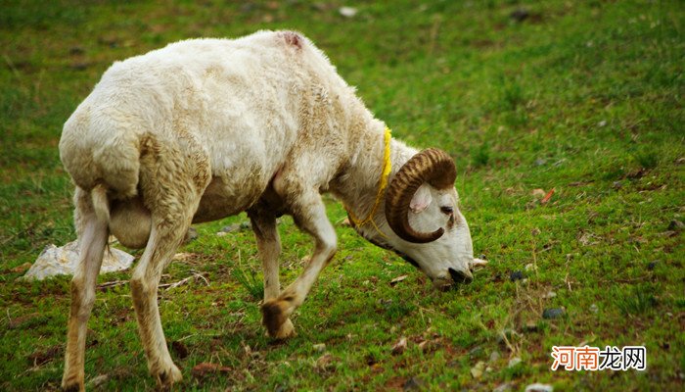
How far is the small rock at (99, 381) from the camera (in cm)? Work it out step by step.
Endpoints: (87, 385), (108, 376)
Actual size ≈ 18.2 cm
Size in pixels = sqrt((108 - 87)^2 + (385 - 376)^2) = 23 px
Focal length ≈ 1510 px
Distance from the camera = focal length * actual size / size in pixels = 1510 * 18.2 / 23 = 1194.9 cm
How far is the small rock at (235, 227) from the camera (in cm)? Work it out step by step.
Endpoints: (220, 230), (250, 224)
Actual size ≈ 38.7 cm
Size in pixels = sqrt((250 - 220)^2 + (230 - 224)^2) = 31 px
Distance from the camera = focal length * actual size / size in pixels = 1510 * 38.7 / 31 = 1885.1 cm
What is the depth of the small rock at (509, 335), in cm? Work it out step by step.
Endpoints: (498, 337), (520, 337)
Actual size ≈ 16.0 cm
Size in pixels = 520 - 498 = 22 px
Distance from the camera = focal length * actual size / size in pixels = 1510 * 16.0 / 22 = 1098.2 cm
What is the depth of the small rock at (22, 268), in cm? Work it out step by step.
Endpoints: (11, 272), (31, 263)
Actual size ≈ 23.9 cm
Size in pixels = sqrt((31 - 11)^2 + (272 - 263)^2) = 22 px
Distance from the camera = focal length * actual size / size in pixels = 1510 * 23.9 / 22 = 1640.4 cm
